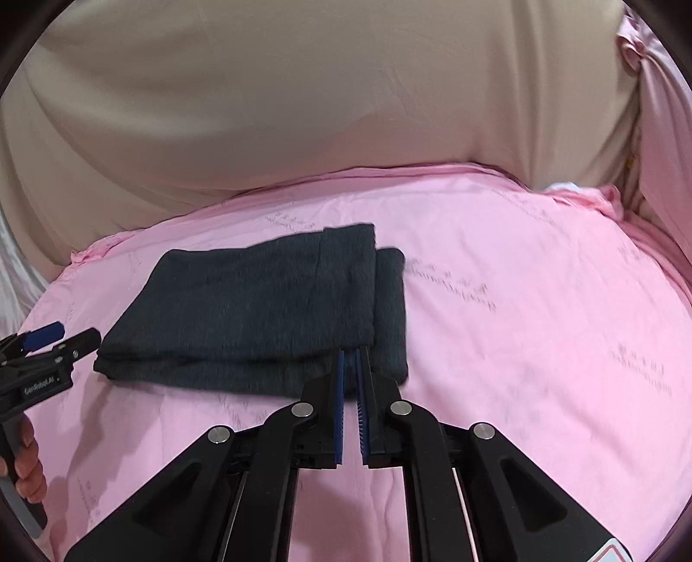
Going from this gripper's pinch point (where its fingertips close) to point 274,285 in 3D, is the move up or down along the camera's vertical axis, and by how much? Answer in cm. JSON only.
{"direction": "up", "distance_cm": 4.1}

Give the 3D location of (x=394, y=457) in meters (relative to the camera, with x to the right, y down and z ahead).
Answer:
(0.014, 0.051, 0.069)

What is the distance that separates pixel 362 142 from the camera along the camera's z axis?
350 millimetres

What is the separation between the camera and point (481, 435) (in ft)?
0.217

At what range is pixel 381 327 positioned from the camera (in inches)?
8.42

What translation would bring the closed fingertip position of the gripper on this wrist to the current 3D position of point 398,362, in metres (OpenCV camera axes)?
(0.037, 0.019, 0.069)

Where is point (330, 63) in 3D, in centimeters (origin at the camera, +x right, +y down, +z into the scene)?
(-2.3, -27.8, 24.0)

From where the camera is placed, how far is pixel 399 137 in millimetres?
340

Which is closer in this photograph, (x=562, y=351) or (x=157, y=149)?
(x=562, y=351)

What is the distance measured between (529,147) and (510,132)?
4.1 cm

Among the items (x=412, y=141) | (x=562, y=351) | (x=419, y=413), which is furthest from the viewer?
(x=412, y=141)

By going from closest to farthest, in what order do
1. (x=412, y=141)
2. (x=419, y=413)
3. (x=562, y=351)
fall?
1. (x=419, y=413)
2. (x=562, y=351)
3. (x=412, y=141)

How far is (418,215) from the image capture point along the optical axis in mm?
341

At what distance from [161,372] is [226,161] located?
12.76 inches

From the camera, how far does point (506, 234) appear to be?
0.294 metres

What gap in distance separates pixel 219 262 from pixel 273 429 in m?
0.256

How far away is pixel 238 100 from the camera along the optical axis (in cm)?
26.7

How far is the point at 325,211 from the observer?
15.17 inches

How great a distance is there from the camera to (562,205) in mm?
329

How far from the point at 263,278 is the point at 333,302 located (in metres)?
0.080

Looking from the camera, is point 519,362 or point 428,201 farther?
point 428,201

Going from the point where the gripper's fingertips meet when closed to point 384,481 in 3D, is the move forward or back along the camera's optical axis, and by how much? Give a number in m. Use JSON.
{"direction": "forward", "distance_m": 0.027}

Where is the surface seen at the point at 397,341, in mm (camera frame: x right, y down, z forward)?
(39, 41, 209)

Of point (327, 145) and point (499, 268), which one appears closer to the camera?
point (499, 268)

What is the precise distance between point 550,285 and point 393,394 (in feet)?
0.834

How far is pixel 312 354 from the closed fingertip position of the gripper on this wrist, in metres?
0.075

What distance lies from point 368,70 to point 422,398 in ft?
1.199
